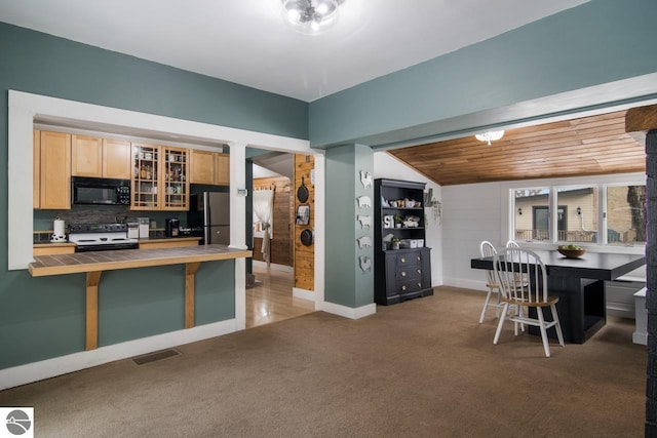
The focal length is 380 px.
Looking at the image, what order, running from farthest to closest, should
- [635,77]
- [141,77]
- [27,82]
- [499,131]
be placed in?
[499,131], [141,77], [27,82], [635,77]

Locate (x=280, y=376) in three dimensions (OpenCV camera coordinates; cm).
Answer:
(-36, 121, 289)

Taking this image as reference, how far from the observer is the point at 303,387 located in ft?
8.92

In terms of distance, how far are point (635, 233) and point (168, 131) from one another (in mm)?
5743

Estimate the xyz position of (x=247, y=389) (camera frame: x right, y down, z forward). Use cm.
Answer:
(-57, 121, 269)

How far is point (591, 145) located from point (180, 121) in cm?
444

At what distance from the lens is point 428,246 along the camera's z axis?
633cm

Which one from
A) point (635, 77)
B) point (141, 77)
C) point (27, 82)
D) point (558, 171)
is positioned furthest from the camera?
point (558, 171)

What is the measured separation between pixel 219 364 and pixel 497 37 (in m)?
3.45

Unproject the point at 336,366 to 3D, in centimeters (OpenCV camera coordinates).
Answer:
(6, 121, 308)

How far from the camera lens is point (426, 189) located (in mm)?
6332

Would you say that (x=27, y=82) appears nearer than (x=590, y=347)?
Yes

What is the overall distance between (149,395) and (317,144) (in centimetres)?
311

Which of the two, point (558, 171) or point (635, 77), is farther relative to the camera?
point (558, 171)

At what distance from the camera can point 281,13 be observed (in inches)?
98.0

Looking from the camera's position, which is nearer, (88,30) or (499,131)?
(88,30)

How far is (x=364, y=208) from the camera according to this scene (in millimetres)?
4598

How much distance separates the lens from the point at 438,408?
7.91 ft

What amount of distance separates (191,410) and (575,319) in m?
3.52

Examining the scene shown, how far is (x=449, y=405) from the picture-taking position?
2449 mm

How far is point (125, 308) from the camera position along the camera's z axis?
130 inches

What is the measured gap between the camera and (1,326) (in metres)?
2.74

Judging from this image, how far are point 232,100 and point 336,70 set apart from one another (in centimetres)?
114
